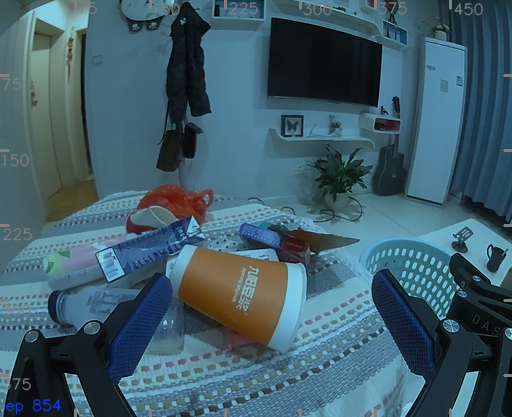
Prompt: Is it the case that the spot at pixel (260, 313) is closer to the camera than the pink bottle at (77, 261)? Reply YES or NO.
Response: YES

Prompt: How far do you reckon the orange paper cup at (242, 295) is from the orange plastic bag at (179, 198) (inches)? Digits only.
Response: 9.4

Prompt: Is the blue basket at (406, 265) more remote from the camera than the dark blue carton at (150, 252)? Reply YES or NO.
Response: YES

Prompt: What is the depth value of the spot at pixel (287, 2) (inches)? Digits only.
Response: 53.9

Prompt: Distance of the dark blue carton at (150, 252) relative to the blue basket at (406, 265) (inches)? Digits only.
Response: 21.7

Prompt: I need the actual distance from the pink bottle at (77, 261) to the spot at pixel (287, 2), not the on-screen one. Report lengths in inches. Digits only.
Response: 77.9

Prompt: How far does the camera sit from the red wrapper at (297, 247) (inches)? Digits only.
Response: 11.5

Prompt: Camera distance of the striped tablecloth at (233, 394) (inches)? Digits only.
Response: 6.7

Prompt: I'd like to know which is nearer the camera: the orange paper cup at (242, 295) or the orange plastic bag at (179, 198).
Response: orange paper cup

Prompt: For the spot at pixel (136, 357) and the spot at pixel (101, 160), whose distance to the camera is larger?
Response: spot at pixel (101, 160)

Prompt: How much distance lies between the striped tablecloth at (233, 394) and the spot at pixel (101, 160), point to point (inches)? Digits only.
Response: 72.3

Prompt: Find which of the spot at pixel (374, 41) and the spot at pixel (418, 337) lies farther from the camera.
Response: spot at pixel (374, 41)

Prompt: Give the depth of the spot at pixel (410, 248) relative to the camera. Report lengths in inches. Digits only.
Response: 19.8

